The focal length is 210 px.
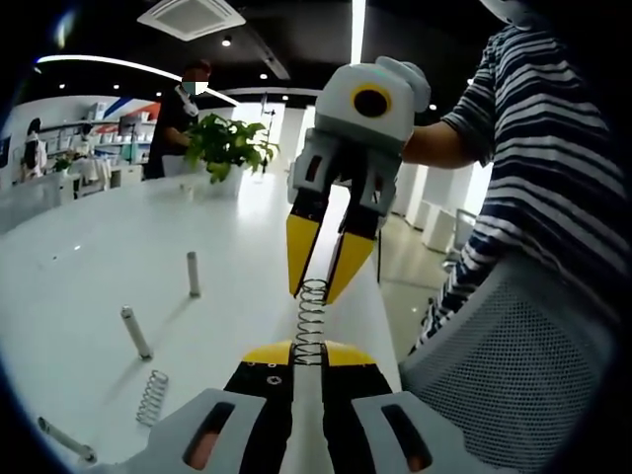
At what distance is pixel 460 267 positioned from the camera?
0.204m

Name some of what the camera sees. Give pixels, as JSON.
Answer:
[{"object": "spring", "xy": [309, 316]}]

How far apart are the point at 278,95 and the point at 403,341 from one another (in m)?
5.774

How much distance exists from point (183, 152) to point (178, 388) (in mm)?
1417

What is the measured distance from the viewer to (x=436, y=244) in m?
3.436

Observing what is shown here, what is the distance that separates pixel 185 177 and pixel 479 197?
4930 mm

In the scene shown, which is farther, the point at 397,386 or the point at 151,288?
the point at 151,288

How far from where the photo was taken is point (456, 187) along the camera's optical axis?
13.124 ft

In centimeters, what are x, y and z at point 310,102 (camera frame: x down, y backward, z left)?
(-368.0, -446.9, 5.2)

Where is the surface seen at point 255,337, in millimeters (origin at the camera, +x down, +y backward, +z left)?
(93, -192, 58)

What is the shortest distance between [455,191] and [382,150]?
207.68 inches

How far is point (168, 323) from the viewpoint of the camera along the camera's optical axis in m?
0.172

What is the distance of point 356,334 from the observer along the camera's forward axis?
0.726 feet

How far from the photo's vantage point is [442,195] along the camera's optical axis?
14.097 feet

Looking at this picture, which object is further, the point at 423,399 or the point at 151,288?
the point at 151,288

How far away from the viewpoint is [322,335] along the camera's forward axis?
0.209 meters

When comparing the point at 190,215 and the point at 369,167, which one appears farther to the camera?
the point at 190,215

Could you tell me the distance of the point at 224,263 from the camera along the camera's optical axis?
309 mm
